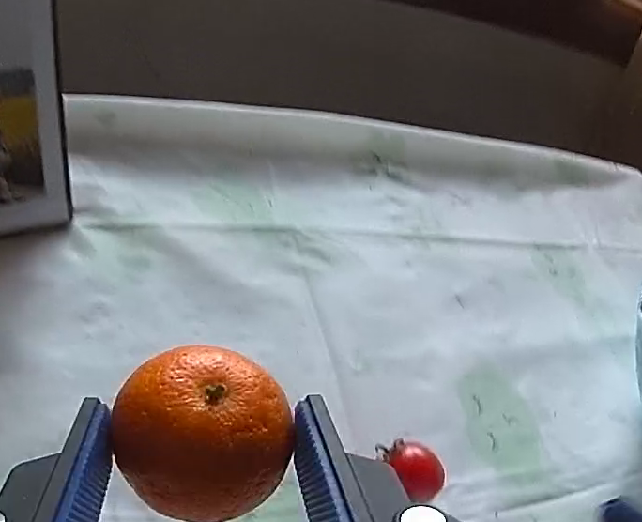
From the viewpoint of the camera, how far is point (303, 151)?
40.8cm

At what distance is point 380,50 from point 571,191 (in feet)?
1.101

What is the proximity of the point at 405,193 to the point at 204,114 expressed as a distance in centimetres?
15.3

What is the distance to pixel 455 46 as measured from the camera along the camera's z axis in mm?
745

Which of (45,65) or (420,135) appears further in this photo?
(420,135)

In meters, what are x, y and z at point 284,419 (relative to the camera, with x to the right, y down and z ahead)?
(-0.007, 0.033, 0.118)

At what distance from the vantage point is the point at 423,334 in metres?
0.307

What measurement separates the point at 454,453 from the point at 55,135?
0.256 m

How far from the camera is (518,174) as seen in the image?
0.486m

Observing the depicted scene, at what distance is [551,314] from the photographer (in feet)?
1.156

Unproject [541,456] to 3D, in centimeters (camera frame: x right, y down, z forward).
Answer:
(11.3, 9.5, 26.3)

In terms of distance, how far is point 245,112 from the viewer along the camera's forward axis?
0.397m

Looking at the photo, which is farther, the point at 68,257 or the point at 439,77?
the point at 439,77

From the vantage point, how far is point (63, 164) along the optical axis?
0.285 metres

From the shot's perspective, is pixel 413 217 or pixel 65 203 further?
pixel 413 217

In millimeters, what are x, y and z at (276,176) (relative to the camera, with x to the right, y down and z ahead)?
(-29, -56, 381)

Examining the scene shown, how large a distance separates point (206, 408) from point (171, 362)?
14mm

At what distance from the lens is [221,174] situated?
1.206 feet

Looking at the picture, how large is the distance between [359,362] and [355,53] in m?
0.533

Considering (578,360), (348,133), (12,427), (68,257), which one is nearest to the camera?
(12,427)

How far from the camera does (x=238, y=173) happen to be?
37.4 cm

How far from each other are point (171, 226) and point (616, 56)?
0.847m

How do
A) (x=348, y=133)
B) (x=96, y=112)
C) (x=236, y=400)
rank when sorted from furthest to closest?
(x=348, y=133) → (x=96, y=112) → (x=236, y=400)
